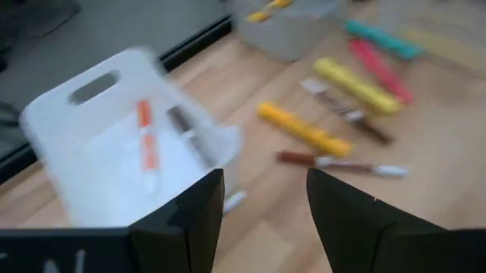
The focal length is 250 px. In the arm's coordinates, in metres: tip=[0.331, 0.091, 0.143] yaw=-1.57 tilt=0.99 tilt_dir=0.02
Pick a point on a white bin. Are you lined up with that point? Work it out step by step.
White bin: pixel (99, 145)
Going straight down, the gripper lands at: (261, 254)
Gap right in the image ≈ -0.198 m
Gap up in the image ≈ 0.126 m
Image right, in the arm's axes = (cos(yaw), sin(yaw)) = (cos(-1.57), sin(-1.57)) = (0.001, -1.000)
Image up, in the arm's axes = (-sin(yaw), cos(yaw)) = (1.000, 0.001)
Move = gap right · image right + gap up · image up = -0.198 · (0.001, -1.000) + 0.126 · (1.000, 0.001) = (0.126, 0.198) m
Target = tip + move = (0.331, 0.091) + (0.126, 0.198) = (0.457, 0.289) m
Distance to move = √(0.126² + 0.198²) = 0.235 m
Lined up (within 0.02 m)? 0.235 ≥ 0.02, so no
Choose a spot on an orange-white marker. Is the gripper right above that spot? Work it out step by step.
Orange-white marker: pixel (147, 136)
Going straight down, the gripper lands at: (261, 254)
Gap right in the image ≈ -0.135 m
Gap up in the image ≈ 0.132 m
Image right, in the arm's axes = (cos(yaw), sin(yaw)) = (cos(-1.57), sin(-1.57)) = (0.001, -1.000)
Image up, in the arm's axes = (-sin(yaw), cos(yaw)) = (1.000, 0.001)
Move = gap right · image right + gap up · image up = -0.135 · (0.001, -1.000) + 0.132 · (1.000, 0.001) = (0.132, 0.135) m
Target = tip + move = (0.331, 0.091) + (0.132, 0.135) = (0.463, 0.226) m
Distance to move = √(0.132² + 0.135²) = 0.189 m
Lined up (within 0.02 m)? 0.189 ≥ 0.02, so no
